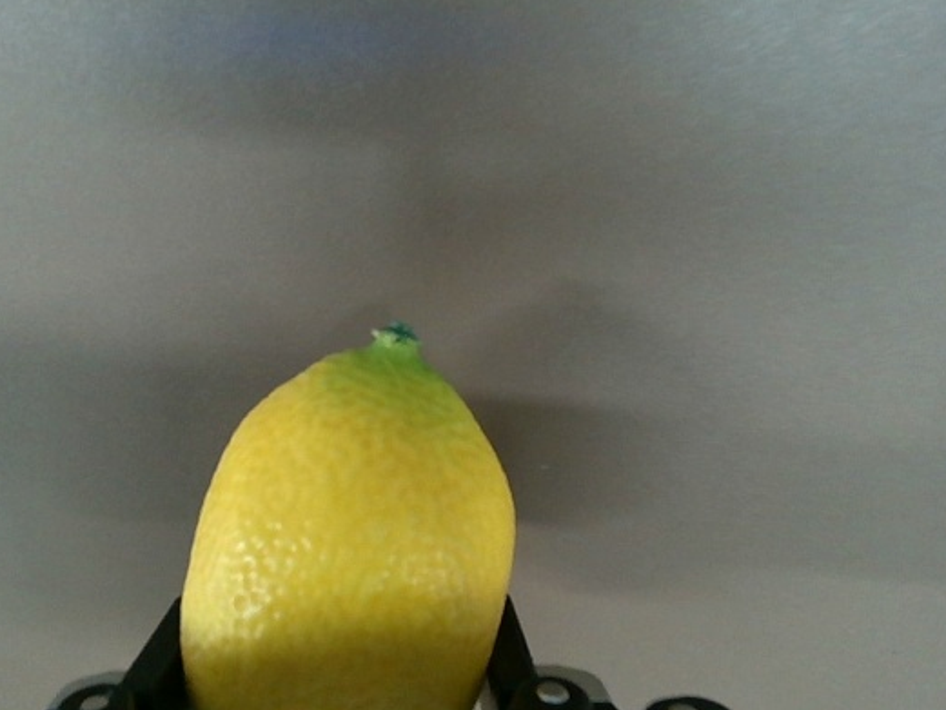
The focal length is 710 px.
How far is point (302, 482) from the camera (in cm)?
11.7
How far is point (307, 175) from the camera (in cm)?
16.7
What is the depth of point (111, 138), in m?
0.175
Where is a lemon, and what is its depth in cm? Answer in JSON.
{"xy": [354, 545], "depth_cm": 11.1}
